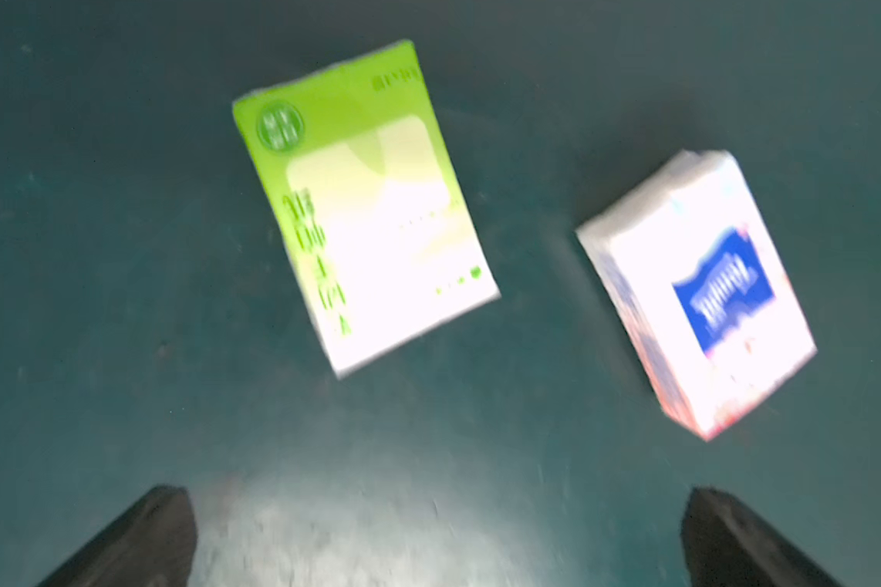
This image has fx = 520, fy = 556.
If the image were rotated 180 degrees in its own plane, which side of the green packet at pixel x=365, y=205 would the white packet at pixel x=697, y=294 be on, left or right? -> Left.
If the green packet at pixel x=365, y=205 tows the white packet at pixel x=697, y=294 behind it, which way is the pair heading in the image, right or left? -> Left.
